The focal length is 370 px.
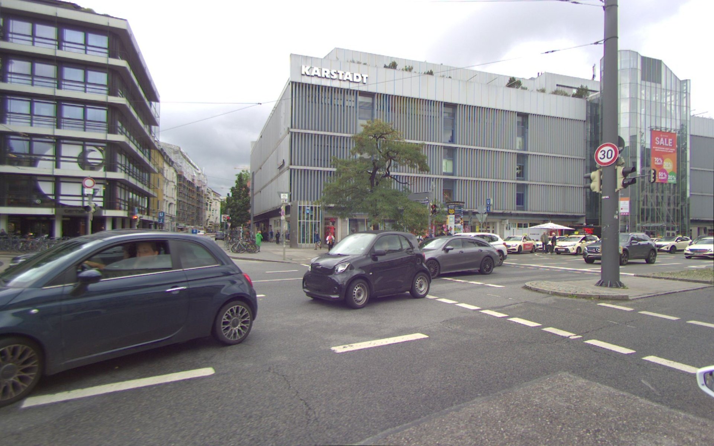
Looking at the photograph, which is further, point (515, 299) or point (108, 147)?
point (108, 147)

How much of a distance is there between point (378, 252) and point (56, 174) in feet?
129

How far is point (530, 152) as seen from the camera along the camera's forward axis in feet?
166

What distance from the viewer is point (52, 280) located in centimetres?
346

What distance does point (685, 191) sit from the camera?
60195 millimetres

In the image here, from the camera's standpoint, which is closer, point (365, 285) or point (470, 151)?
point (365, 285)

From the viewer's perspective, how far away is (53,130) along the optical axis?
34034mm

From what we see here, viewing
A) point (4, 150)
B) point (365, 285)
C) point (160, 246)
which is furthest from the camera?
point (4, 150)

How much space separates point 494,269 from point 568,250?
61.0 feet

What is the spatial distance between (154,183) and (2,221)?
29621 millimetres

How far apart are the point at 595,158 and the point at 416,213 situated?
15.3 metres

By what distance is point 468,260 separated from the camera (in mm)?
13390

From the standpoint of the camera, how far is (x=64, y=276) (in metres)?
3.54

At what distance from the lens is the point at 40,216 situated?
1488 inches

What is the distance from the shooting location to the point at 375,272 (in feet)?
24.9

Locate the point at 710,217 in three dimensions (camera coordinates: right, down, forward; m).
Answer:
(60.40, -1.29, 63.02)

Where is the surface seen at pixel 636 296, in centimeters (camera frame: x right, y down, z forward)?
(640, 157, 846)

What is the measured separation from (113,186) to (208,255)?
3972 centimetres

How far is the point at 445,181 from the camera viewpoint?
1875 inches

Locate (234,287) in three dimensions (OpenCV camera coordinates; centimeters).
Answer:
(-169, 80, 496)

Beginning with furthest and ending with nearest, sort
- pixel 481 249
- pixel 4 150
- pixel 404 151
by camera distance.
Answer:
pixel 4 150, pixel 404 151, pixel 481 249

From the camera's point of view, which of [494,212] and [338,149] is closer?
[338,149]

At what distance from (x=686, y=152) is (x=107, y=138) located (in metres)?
82.2
